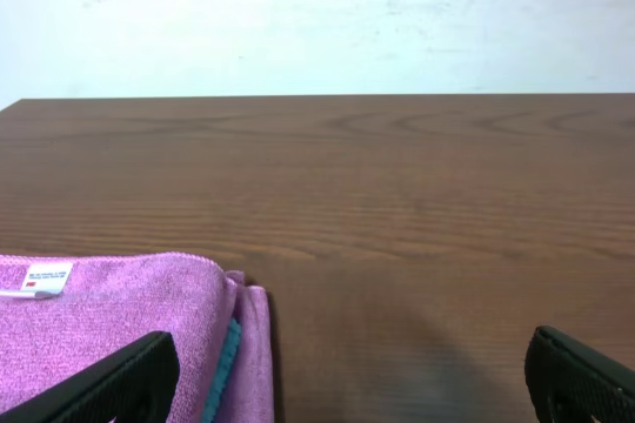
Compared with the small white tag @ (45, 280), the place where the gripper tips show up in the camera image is lower.
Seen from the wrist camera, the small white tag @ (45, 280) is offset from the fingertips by 15.8 centimeters left.
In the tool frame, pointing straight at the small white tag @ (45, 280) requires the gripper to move down.
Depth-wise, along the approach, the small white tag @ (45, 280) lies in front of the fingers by 9.2 centimeters.
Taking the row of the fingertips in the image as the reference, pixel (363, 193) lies above it.
